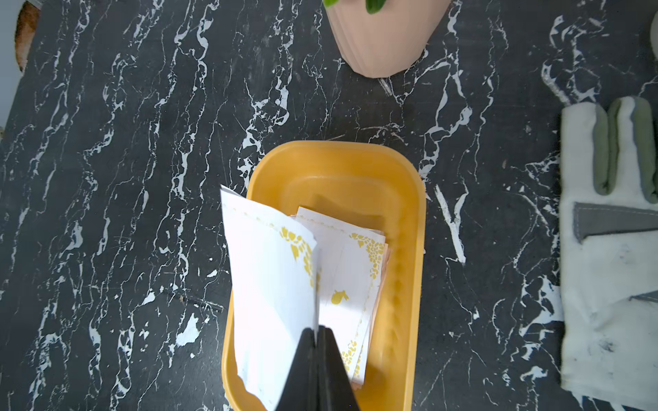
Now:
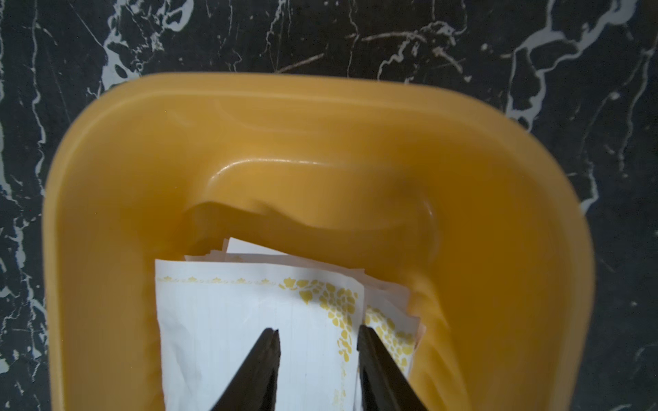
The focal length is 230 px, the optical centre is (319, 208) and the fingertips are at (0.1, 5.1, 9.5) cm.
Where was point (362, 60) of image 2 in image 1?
[361, 137]
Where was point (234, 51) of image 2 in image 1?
[305, 133]
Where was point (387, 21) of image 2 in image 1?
[371, 122]
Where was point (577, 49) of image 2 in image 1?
[449, 133]
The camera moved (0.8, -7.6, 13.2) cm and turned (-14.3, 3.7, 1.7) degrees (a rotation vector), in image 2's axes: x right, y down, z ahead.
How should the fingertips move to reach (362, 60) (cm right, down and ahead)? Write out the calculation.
Same point in image 1: (361, 137)
Lens distortion: small
With the camera's turn undone = (361, 137) rotated by (14.3, -3.7, -1.7) degrees = (347, 67)
Disparity in x = 347 - 362 = -15 px
Pixels from centre = 347 - 319 = 28 px
Depth = (focal length * move right - pixels from centre * move ahead) / disparity = (230 * 0.8 - 28 * 13.2) / (-15) = (184 - 369.6) / (-15) = -185.6 / (-15) = 12.4 cm
Right of the camera ~ 2.3 cm
Down from the camera ~ -7.4 cm
Offset = (right, down, depth) - fingertips = (2.3, -7.4, 12.4) - (0.1, 5.1, 9.5) = (2.2, -12.5, 2.9) cm
Would closing now pinch that exact spot? no
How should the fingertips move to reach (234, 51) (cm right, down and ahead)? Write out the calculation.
Same point in image 1: (305, 133)
Lens distortion: small
With the camera's turn undone = (305, 133) rotated by (14.3, -3.7, -1.7) degrees = (284, 62)
Disparity in x = 284 - 234 = 50 px
Pixels from centre = 284 - 319 = -35 px
Depth = (focal length * move right - pixels from centre * move ahead) / disparity = (230 * 0.8 - (-35) * 13.2) / 50 = (184 - (-462)) / 50 = 646 / 50 = 12.9 cm
Right of the camera ~ -4.8 cm
Down from the camera ~ -8.2 cm
Offset = (right, down, depth) - fingertips = (-4.8, -8.2, 12.9) - (0.1, 5.1, 9.5) = (-4.9, -13.3, 3.4) cm
Would closing now pinch that exact spot? no
